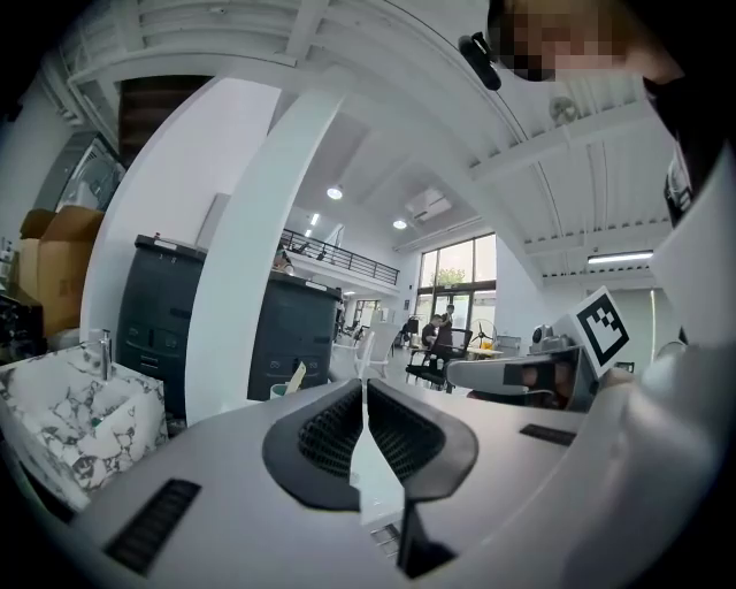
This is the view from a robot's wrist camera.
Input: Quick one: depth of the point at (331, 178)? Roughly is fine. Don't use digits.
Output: four hundred eighty-eight centimetres
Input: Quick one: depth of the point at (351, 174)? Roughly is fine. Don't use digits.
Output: four hundred sixty centimetres
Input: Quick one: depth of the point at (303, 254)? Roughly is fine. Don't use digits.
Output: five hundred eighty centimetres
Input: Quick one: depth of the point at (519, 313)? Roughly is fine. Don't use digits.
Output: three hundred thirty-five centimetres
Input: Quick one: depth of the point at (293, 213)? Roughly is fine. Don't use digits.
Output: five hundred fifty-seven centimetres
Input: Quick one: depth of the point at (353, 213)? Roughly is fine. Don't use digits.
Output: six hundred ten centimetres
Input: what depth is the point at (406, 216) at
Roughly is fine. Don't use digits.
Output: five hundred ninety centimetres
